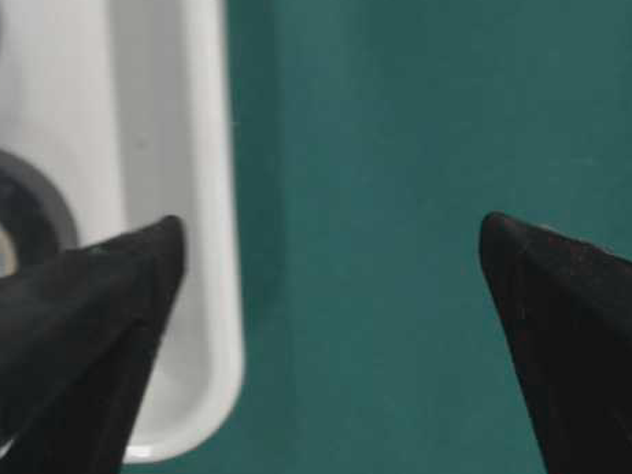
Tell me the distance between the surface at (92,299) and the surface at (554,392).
~0.070 m
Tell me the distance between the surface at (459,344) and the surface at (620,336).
~0.197 m
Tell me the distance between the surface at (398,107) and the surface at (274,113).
~0.039 m
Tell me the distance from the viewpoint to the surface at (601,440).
~0.125 m
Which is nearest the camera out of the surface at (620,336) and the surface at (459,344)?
the surface at (620,336)
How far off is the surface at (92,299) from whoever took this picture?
~0.121 m
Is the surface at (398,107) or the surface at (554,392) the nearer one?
the surface at (554,392)
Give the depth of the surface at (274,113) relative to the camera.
~0.277 m
